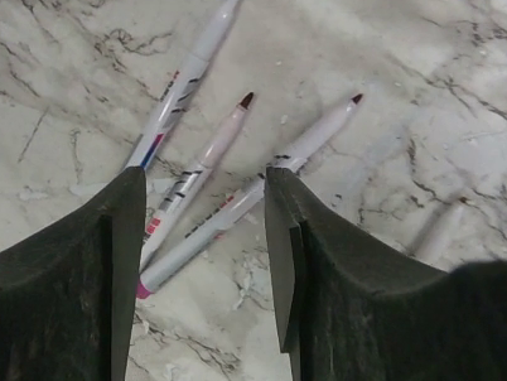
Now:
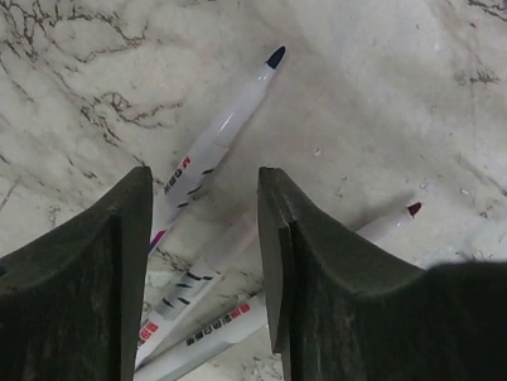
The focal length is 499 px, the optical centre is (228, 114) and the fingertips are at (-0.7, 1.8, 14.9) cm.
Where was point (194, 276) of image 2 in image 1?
[188, 172]
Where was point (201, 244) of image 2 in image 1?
[193, 152]
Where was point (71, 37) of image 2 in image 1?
out of view
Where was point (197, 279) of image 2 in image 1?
[190, 174]
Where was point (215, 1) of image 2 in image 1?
out of view
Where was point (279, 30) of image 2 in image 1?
out of view
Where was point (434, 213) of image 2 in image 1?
[375, 104]
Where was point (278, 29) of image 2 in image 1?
out of view
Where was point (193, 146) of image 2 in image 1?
[181, 64]
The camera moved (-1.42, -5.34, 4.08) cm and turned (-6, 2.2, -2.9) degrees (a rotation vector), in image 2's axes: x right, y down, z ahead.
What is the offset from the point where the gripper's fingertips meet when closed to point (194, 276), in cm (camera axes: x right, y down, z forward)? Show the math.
Match in image 1: (188, 172)
Lens distortion: small
Without the rotation = (188, 172) rotated by (6, -2.2, 2.9) degrees = (167, 117)
Disparity in y = 117 - 276 = -159 px
Pixels from centre = 117 - 114 = 3 px
Depth = (focal length * move down - pixels from centre * move ahead) / disparity = (499 * (-5.34) - 3 * 4.08) / (-159) = (-2664.66 - 12.24) / (-159) = -2676.9 / (-159) = 16.8 cm
Right of the camera = (x - centre x) * depth / focal length = (194 - 228) * 16.8 / 499 = -1.1 cm
Down from the camera = (y - centre y) * depth / focal length = (276 - 114) * 16.8 / 499 = 5.5 cm
Offset = (right, down, depth) - fingertips = (-1.1, 5.5, 16.8) - (-0.7, 1.8, 14.9) = (-0.4, 3.7, 1.9) cm
Between the fingers? no
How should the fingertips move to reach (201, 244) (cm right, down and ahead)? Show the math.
Match in image 1: (193, 152)
Lens distortion: small
Without the rotation = (193, 152) rotated by (6, -2.2, 2.9) degrees = (173, 97)
Disparity in y = 97 - 244 = -147 px
Pixels from centre = 97 - 114 = -17 px
Depth = (focal length * move down - pixels from centre * move ahead) / disparity = (499 * (-5.34) - (-17) * 4.08) / (-147) = (-2664.66 - (-69.36)) / (-147) = -2595.3 / (-147) = 17.7 cm
Right of the camera = (x - centre x) * depth / focal length = (201 - 228) * 17.7 / 499 = -1.0 cm
Down from the camera = (y - centre y) * depth / focal length = (244 - 114) * 17.7 / 499 = 4.6 cm
Offset = (right, down, depth) - fingertips = (-1.0, 4.6, 17.7) - (-0.7, 1.8, 14.9) = (-0.3, 2.8, 2.8) cm
Between the fingers? no
